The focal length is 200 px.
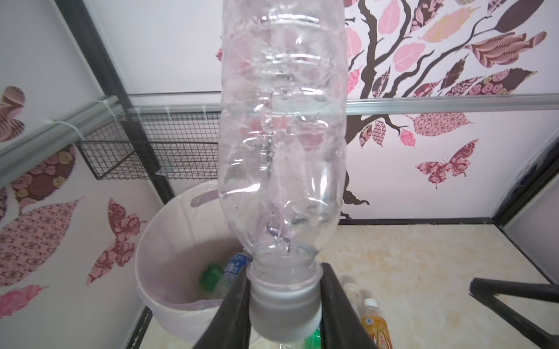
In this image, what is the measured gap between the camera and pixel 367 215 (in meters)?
0.744

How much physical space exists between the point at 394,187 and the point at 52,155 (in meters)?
0.889

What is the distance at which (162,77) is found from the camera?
0.465m

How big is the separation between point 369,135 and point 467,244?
0.487m

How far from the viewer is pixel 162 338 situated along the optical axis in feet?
1.571

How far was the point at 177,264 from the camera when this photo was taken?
1.457 ft

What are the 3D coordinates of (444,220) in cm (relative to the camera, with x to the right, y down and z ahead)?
(60.9, 19.2, 73.5)

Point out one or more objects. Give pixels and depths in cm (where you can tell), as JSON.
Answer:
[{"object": "clear bottle", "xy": [283, 136]}, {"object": "bin", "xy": [163, 236], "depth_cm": 40.2}]

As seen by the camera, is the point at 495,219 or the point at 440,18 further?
the point at 495,219

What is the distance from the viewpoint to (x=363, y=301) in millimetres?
529

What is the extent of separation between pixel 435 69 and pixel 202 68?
0.551 m

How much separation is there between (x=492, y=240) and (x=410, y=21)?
71.9 cm

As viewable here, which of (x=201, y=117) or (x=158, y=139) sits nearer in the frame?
(x=201, y=117)

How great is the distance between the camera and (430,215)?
0.744 m

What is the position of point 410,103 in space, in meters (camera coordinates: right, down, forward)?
(0.310, -0.142, 0.473)

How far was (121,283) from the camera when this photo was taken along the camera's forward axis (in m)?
0.504

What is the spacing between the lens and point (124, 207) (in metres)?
0.514
